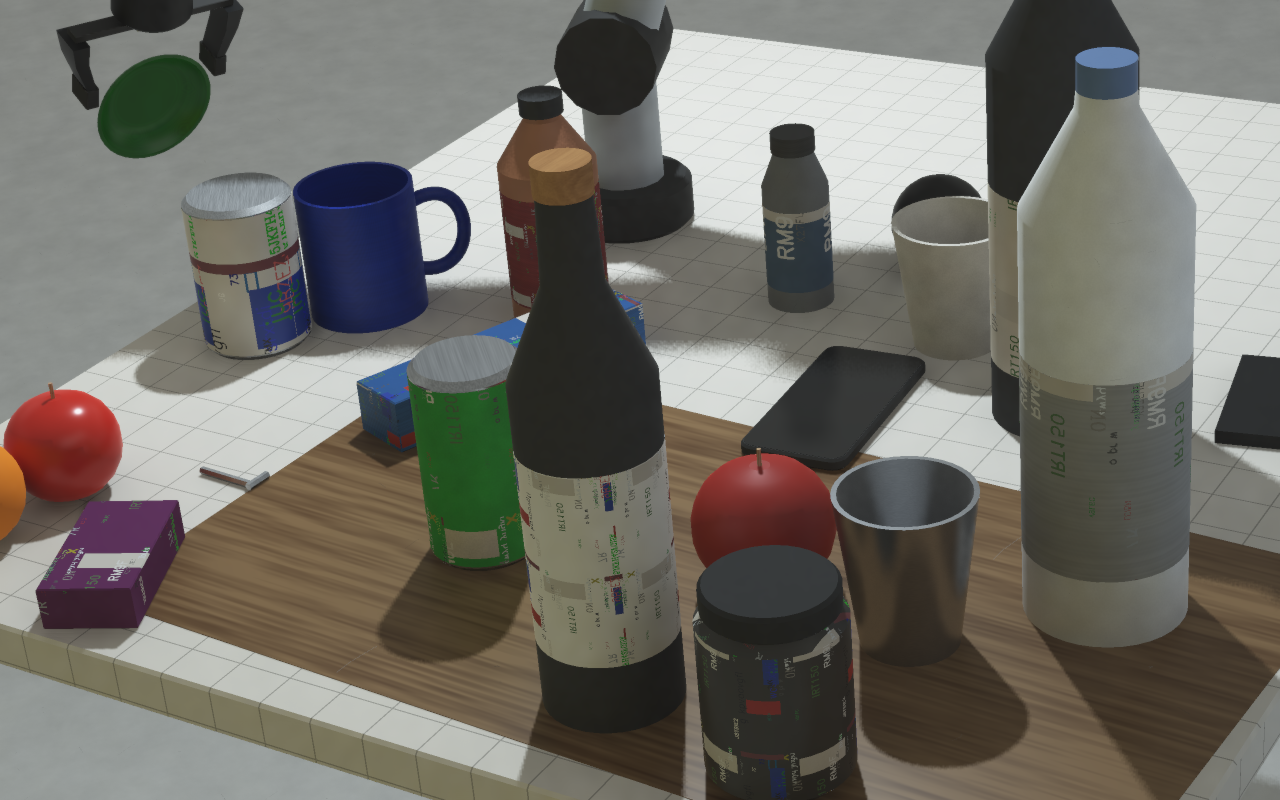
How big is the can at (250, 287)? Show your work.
Physical size ≈ 12.7 cm
Edges: (231, 174), (262, 358)
Apparent size = √((262 - 231)² + (358 - 174)²) = 187 px
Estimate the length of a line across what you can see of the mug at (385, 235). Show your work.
Physical size ≈ 11.9 cm
Edges: (374, 162), (400, 325)
Apparent size = √((400 - 374)² + (325 - 162)²) = 165 px
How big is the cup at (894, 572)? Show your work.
Physical size ≈ 11.0 cm
Edges: (883, 662), (909, 456)
Apparent size = √((909 - 883)² + (662 - 456)²) = 208 px
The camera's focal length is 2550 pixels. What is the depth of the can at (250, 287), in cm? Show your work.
Distance = focal length × physical size / apparent size = 2550 × 12.7 / 187 = 173.2 cm
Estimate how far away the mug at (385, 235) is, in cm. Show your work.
Distance = focal length × physical size / apparent size = 2550 × 11.9 / 165 = 183.9 cm
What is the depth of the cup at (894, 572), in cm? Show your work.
Distance = focal length × physical size / apparent size = 2550 × 11.0 / 208 = 134.9 cm
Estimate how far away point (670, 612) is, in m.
1.30
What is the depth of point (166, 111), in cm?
193.9
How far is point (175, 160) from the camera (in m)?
4.26
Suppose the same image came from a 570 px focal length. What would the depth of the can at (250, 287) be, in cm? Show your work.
Distance = focal length × physical size / apparent size = 570 × 12.7 / 187 = 38.7 cm
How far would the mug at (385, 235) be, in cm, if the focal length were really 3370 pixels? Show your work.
Distance = focal length × physical size / apparent size = 3370 × 11.9 / 165 = 243.0 cm
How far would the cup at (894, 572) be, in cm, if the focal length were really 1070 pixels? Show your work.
Distance = focal length × physical size / apparent size = 1070 × 11.0 / 208 = 56.6 cm
